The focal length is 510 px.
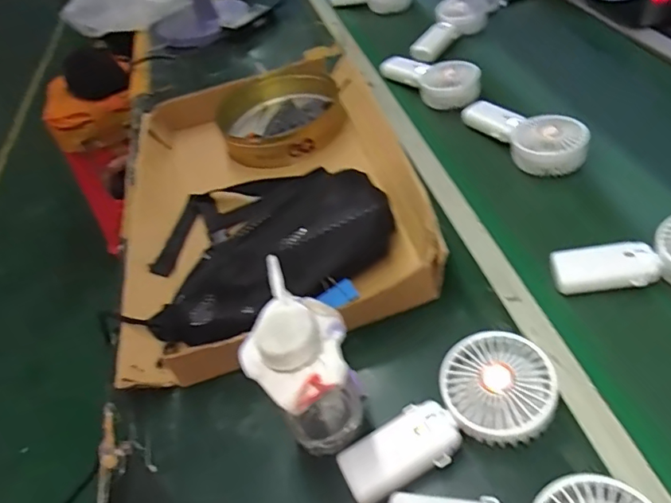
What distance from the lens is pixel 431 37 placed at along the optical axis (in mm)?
884

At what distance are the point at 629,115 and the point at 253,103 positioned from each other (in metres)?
0.63

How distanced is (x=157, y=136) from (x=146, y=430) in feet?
1.51

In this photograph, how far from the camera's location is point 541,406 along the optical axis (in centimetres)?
38.1

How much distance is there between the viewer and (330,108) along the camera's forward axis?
72.2 centimetres

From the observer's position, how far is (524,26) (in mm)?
910

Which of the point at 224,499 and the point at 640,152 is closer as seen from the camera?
the point at 224,499

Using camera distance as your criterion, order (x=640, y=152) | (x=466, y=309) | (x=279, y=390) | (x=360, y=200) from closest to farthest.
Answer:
(x=279, y=390)
(x=466, y=309)
(x=360, y=200)
(x=640, y=152)

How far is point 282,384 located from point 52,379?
147.3 centimetres

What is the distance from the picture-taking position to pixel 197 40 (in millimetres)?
1016

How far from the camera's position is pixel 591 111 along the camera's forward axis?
0.87 meters

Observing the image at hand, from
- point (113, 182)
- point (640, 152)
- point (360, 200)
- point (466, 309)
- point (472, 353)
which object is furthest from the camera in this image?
point (113, 182)

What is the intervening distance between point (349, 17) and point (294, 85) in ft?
0.97

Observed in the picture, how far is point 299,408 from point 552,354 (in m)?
0.24

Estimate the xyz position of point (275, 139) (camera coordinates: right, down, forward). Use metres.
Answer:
(-0.081, -0.153, 0.706)

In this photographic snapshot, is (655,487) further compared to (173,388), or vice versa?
(173,388)

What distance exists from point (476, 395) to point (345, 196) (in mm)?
271

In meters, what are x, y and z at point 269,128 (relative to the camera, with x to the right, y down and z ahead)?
(-0.099, -0.186, 0.778)

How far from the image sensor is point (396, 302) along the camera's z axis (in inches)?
19.78

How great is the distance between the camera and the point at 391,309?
506 mm

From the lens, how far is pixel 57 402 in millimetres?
1549

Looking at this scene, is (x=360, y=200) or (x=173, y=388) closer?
(x=173, y=388)

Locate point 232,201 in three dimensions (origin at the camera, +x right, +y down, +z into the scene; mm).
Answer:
(-136, -65, 682)
